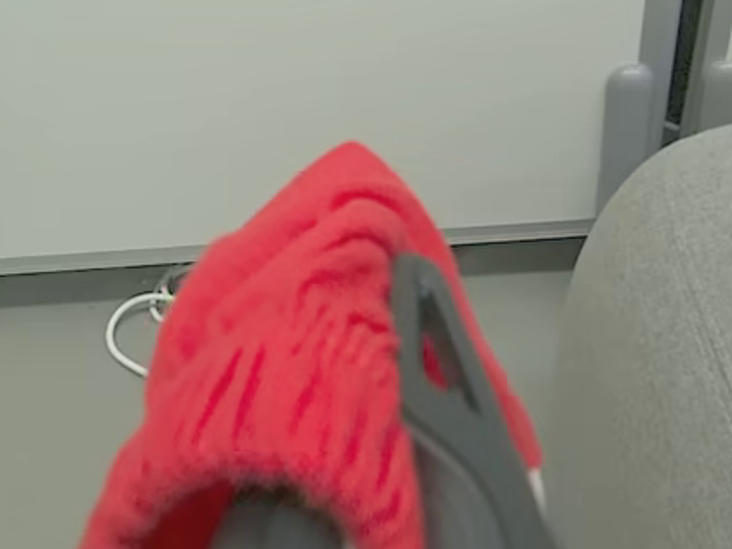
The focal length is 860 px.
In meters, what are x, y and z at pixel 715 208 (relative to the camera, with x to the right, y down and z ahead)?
(0.159, -0.030, 0.383)

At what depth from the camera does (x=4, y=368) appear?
83.9cm

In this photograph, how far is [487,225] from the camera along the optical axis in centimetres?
81.2

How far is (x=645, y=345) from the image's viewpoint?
0.363 metres

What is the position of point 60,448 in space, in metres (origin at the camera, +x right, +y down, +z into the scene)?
(-0.269, 0.152, 0.758)

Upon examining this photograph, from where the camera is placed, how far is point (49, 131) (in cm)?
74.6

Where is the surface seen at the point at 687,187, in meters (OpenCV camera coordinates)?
(0.155, -0.042, 0.406)

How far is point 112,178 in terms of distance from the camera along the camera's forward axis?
780mm

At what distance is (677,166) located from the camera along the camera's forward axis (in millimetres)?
426

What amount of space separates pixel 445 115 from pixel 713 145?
329 mm

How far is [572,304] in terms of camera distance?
48.3cm

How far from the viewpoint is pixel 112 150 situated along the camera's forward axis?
76.0 centimetres

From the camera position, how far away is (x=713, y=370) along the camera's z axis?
12.69 inches
